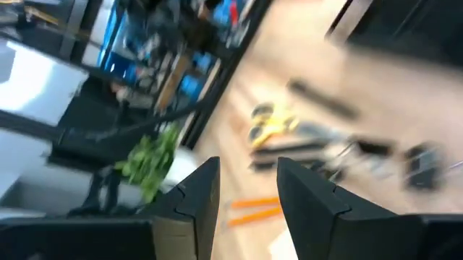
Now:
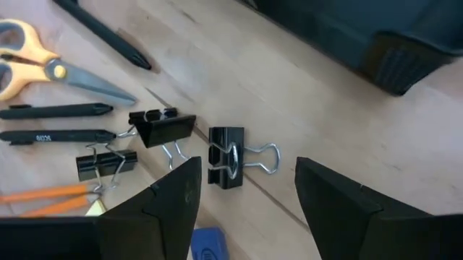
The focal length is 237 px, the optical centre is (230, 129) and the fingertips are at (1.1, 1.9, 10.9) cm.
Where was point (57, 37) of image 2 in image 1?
[292, 107]
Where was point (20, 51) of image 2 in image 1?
[269, 118]
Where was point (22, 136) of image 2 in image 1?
[263, 165]
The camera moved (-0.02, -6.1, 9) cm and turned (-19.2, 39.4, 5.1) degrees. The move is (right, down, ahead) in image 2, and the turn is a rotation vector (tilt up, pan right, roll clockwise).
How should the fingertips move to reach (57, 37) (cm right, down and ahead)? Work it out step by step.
Match in image 1: (292, 107)
Lens distortion: small
Corrected for the turn = (292, 107) rotated by (19.2, -39.4, -5.1) degrees = (110, 14)
Parallax in x = 110 - 57 = 53 px
Pixels from centre = 110 - 230 = -120 px
Depth = (focal length × move right - pixels from centre × move ahead) / parallax = (237 × (-0.02) - (-120) × 9) / 53 = (-4.74 - (-1080)) / 53 = 1075.26 / 53 = 20.3 cm
Right of the camera ≈ -15.1 cm
Down from the camera ≈ -8.0 cm
From the fingertips = (right, down, depth) - fingertips = (-15.1, -8.0, 20.3) - (1.1, 1.9, 10.9) = (-16.2, -9.9, 9.4) cm
Between the fingers? no
